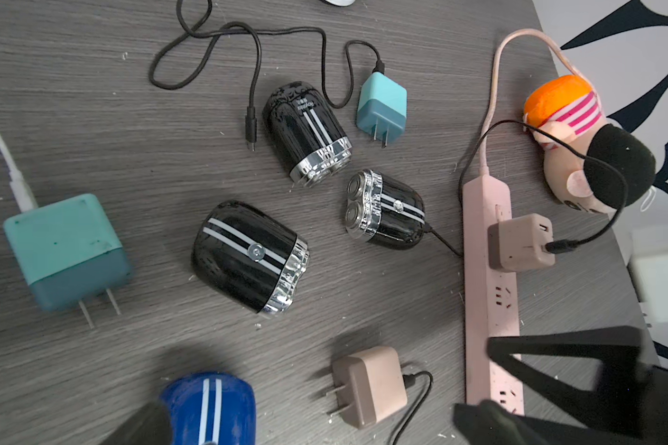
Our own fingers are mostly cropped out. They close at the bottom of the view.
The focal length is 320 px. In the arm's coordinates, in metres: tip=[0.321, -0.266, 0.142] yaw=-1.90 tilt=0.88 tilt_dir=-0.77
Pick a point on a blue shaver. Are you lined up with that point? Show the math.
Blue shaver: pixel (209, 439)
Where the gripper would land, going straight down: (237, 386)
Error right in the picture ≈ -0.014 m
Error up in the picture ≈ -0.022 m
Picture right, in the arm's axes = (cos(yaw), sin(yaw)) = (cos(-1.90), sin(-1.90)) = (-0.323, -0.946)
Picture up, in the arm's axes = (-sin(yaw), cos(yaw)) = (0.946, -0.323)
Move = error right · picture right + error up · picture up = -0.014 · (-0.323, -0.946) + (-0.022) · (0.946, -0.323) = (-0.016, 0.020) m
Target = tip + move = (0.321, -0.266) + (-0.016, 0.020) = (0.305, -0.246) m
Distance to move = √((-0.016)² + 0.020²) = 0.026 m
Lined up (within 0.02 m)? 0.026 ≥ 0.02, so no
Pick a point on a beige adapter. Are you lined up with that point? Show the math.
Beige adapter: pixel (522, 242)
Where the gripper would land, going straight down: (237, 386)
Error right in the picture ≈ 0.233 m
Error up in the picture ≈ 0.101 m
Picture right, in the arm's axes = (cos(yaw), sin(yaw)) = (cos(-1.90), sin(-1.90)) = (-0.323, -0.946)
Picture up, in the arm's axes = (-sin(yaw), cos(yaw)) = (0.946, -0.323)
Move = error right · picture right + error up · picture up = 0.233 · (-0.323, -0.946) + 0.101 · (0.946, -0.323) = (0.020, -0.253) m
Target = tip + move = (0.321, -0.266) + (0.020, -0.253) = (0.341, -0.519) m
Distance to move = √(0.020² + (-0.253)²) = 0.254 m
Lined up (within 0.02 m)? 0.254 ≥ 0.02, so no
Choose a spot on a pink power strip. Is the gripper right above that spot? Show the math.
Pink power strip: pixel (486, 281)
Where the gripper would land, going straight down: (237, 386)
Error right in the picture ≈ 0.231 m
Error up in the picture ≈ 0.074 m
Picture right, in the arm's axes = (cos(yaw), sin(yaw)) = (cos(-1.90), sin(-1.90)) = (-0.323, -0.946)
Picture up, in the arm's axes = (-sin(yaw), cos(yaw)) = (0.946, -0.323)
Move = error right · picture right + error up · picture up = 0.231 · (-0.323, -0.946) + 0.074 · (0.946, -0.323) = (-0.005, -0.242) m
Target = tip + move = (0.321, -0.266) + (-0.005, -0.242) = (0.316, -0.508) m
Distance to move = √((-0.005)² + (-0.242)²) = 0.242 m
Lined up (within 0.02 m)? 0.242 ≥ 0.02, so no
